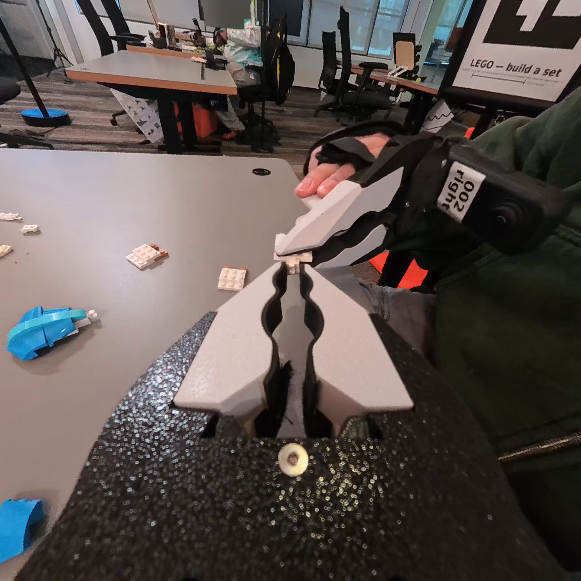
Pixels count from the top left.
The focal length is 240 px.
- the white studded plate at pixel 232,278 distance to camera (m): 0.24
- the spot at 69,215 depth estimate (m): 0.30
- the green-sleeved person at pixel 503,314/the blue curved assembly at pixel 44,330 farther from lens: green-sleeved person
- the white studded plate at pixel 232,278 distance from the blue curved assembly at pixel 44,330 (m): 0.14
